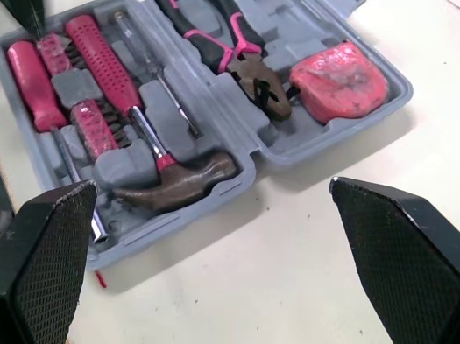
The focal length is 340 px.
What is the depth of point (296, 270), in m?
0.19
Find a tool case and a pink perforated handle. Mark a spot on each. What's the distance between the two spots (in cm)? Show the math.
Tool case: at (300, 21), depth ≈ 27.1 cm
Pink perforated handle: at (32, 80), depth ≈ 24.8 cm
Gap in the image plane ≈ 20.9 cm
Depth gap = 27.1 − 24.8 = 2.3 cm
Distance = √(gap in the image plane² + depth gap²) = √(20.9² + 2.3²) = 21.0 cm
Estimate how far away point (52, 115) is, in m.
0.23
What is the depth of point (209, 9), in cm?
28.3
